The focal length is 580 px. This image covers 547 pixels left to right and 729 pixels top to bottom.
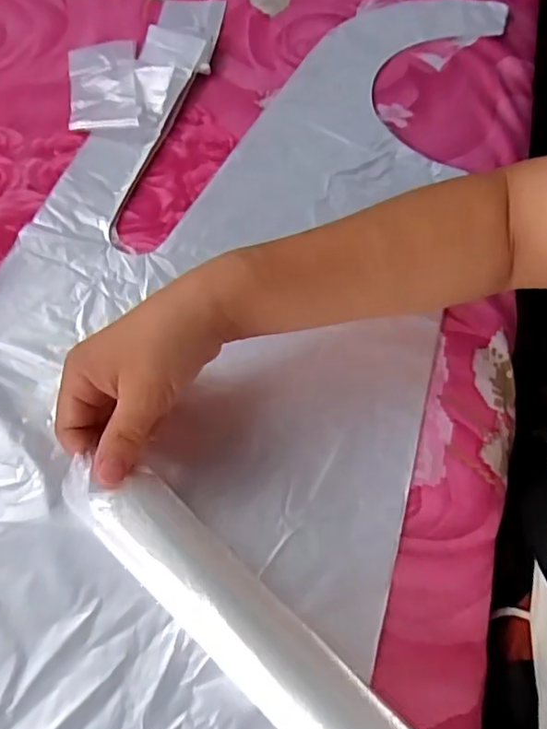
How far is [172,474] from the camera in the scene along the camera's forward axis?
1.144 feet

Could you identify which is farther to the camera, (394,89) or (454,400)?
(394,89)

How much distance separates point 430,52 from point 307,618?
502 mm

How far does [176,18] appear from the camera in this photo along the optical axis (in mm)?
534

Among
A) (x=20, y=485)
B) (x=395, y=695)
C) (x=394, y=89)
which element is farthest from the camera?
(x=394, y=89)

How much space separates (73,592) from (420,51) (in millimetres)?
533

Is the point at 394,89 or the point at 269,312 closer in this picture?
the point at 269,312

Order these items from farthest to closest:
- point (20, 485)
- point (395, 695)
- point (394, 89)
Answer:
point (394, 89)
point (20, 485)
point (395, 695)

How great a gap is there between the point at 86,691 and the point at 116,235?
286mm

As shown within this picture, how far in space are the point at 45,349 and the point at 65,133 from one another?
19.9 cm

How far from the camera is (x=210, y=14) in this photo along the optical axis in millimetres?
537

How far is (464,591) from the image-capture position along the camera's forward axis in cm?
32.3

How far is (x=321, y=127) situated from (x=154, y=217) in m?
0.165

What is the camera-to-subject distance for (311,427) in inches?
14.34

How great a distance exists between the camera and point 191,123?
0.483 metres

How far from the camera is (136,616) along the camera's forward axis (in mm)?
317

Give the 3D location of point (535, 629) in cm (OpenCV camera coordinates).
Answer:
(14.7, 14.5, 32.4)

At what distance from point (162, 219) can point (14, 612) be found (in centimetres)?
27.3

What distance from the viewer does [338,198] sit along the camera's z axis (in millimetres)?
448

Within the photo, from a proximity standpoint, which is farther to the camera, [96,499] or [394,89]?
[394,89]

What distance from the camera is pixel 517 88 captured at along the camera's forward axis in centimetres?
50.9

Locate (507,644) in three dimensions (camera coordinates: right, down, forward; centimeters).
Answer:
(13.5, 15.8, 33.6)

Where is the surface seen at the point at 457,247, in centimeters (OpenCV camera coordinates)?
(10.5, -6.8, 31.9)
